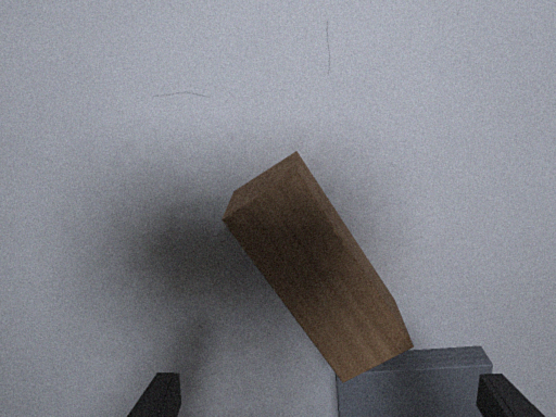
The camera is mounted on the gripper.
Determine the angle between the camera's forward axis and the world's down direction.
19 degrees
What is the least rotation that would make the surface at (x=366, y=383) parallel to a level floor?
0 degrees
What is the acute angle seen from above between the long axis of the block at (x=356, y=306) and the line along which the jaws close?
57 degrees
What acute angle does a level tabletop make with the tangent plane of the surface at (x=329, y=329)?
0 degrees
